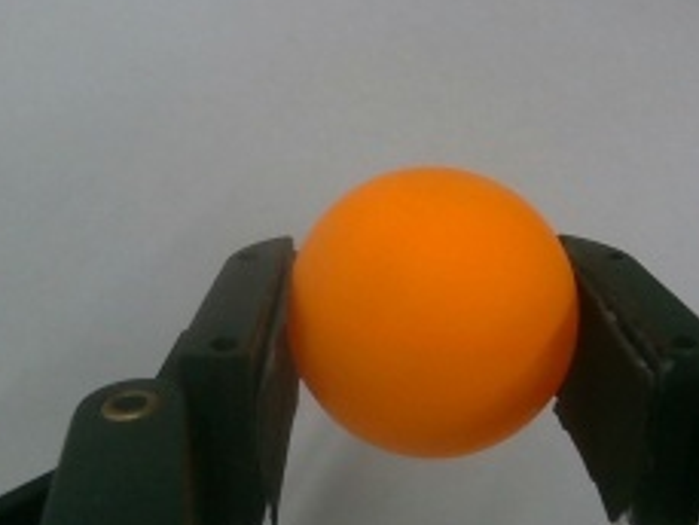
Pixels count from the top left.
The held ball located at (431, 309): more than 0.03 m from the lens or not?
yes
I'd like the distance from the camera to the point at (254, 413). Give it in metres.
0.072 m
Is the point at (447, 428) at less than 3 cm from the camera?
no
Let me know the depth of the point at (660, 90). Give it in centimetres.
22.7 cm
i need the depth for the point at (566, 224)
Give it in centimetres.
19.0 cm
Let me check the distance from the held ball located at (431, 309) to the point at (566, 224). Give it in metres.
0.135 m
